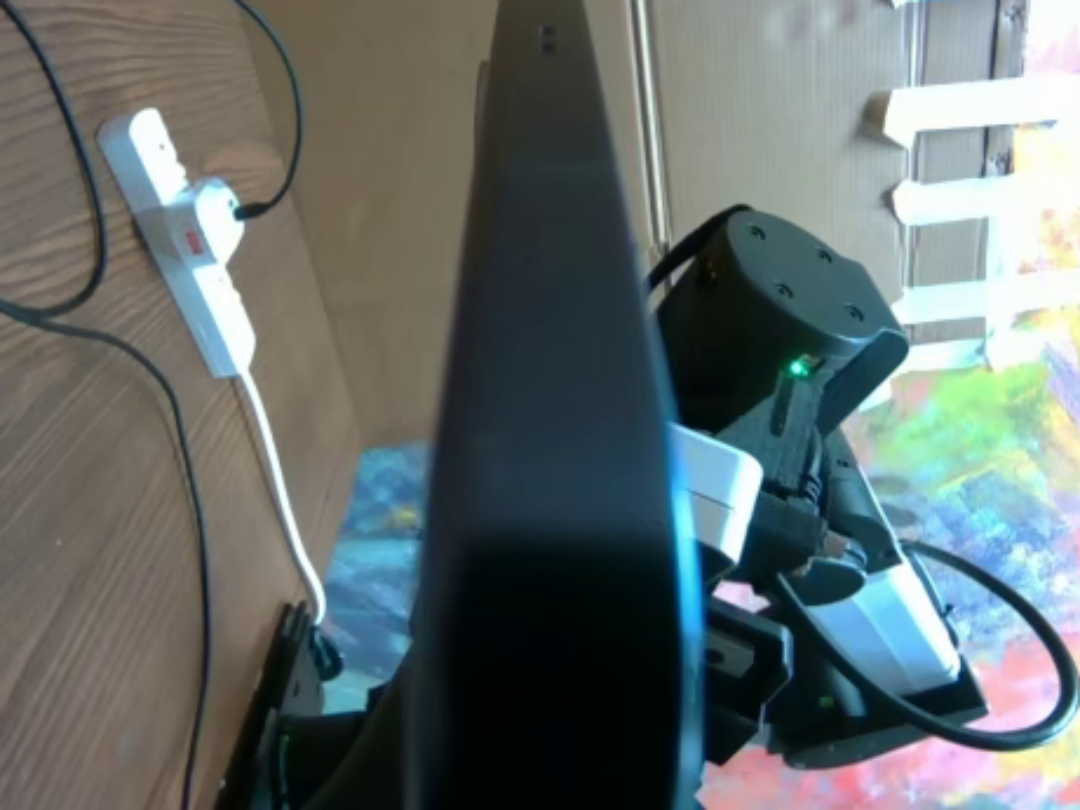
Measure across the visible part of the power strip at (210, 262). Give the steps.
Physical size ≈ 20.4 cm
Edges: (138, 114), (254, 350)
Apparent size = √((254 − 138)² + (350 − 114)²) = 263 px
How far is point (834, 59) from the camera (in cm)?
87.4
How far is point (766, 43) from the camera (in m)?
0.867
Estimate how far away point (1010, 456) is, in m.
1.112
